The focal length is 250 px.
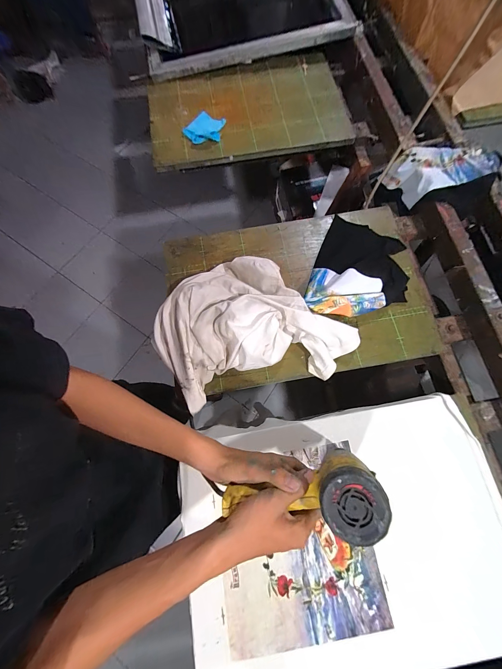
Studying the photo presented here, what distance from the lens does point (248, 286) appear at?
0.530 meters

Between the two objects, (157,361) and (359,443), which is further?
(157,361)

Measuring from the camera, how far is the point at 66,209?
6.503 ft

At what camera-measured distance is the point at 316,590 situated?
0.421 meters

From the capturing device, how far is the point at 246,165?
1498 millimetres

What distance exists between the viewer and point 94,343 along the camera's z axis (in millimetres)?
1462

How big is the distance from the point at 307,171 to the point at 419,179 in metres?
0.623

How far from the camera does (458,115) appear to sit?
70.6 centimetres

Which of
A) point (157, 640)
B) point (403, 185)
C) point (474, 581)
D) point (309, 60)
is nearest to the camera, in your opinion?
point (474, 581)

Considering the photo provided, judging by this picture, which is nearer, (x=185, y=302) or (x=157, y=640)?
(x=185, y=302)

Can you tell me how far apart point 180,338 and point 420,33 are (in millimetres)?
1113

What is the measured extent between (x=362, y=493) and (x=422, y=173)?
718 mm

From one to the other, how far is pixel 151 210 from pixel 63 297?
83.8 cm

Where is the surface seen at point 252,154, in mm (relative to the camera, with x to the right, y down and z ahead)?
(4, -519, 716)

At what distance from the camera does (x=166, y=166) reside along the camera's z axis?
0.717 meters

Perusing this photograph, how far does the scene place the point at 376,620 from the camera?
1.334 feet

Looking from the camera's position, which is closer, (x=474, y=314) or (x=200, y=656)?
(x=200, y=656)

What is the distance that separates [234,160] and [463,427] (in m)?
0.867

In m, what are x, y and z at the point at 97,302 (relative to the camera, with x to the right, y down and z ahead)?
(-0.979, -0.201, 1.580)

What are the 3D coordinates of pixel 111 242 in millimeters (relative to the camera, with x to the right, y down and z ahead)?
(-1049, -693, 1859)

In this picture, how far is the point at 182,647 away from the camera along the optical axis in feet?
3.658

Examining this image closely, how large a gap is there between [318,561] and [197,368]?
40.1 cm

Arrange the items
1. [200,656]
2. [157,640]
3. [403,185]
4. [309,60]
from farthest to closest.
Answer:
[157,640] → [309,60] → [403,185] → [200,656]
